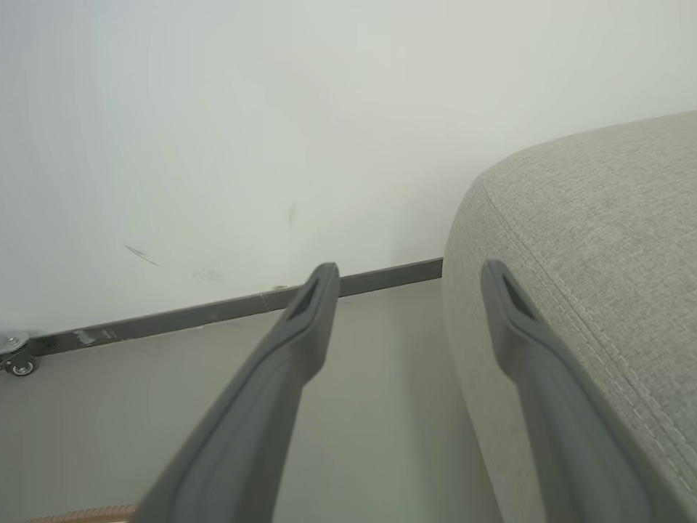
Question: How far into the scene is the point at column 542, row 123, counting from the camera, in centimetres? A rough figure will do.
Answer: 53 centimeters

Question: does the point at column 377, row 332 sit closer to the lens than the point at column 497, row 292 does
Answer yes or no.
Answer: no

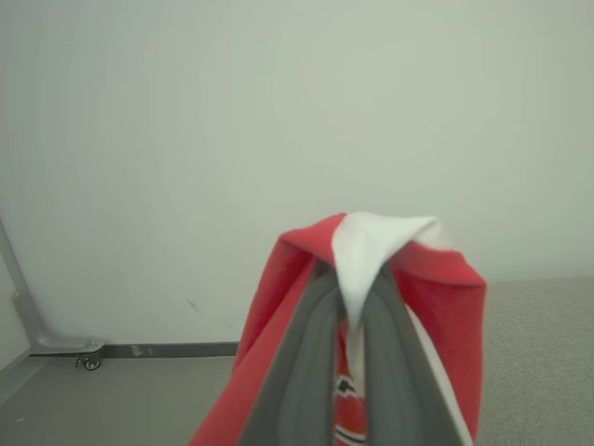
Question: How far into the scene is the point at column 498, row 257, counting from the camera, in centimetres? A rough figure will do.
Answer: 72 centimeters

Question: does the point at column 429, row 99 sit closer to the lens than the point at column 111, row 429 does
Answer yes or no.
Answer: yes

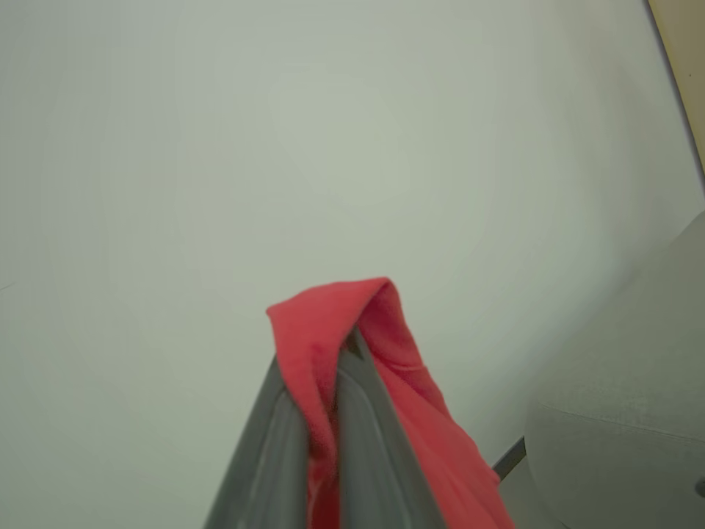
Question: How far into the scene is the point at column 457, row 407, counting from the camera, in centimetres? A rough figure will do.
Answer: 83 centimeters

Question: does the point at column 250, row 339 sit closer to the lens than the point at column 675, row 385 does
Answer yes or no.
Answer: no

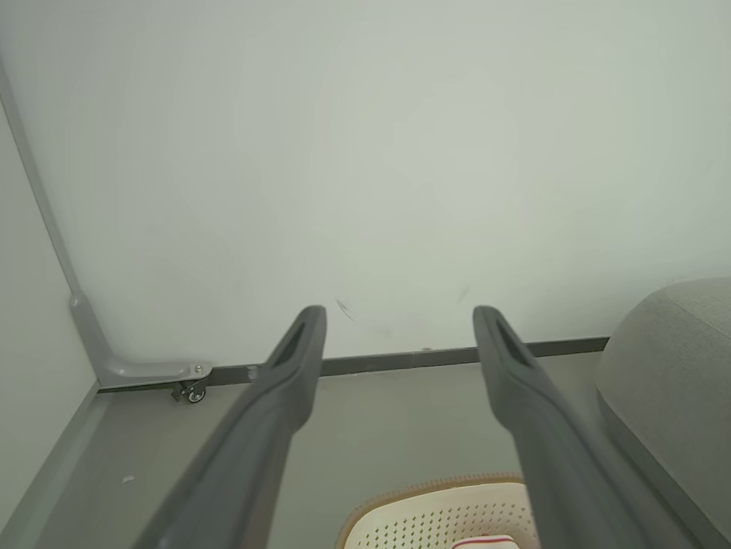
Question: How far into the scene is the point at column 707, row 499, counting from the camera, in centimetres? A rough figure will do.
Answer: 45 centimeters

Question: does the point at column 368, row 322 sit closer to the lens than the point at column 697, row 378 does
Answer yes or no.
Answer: no

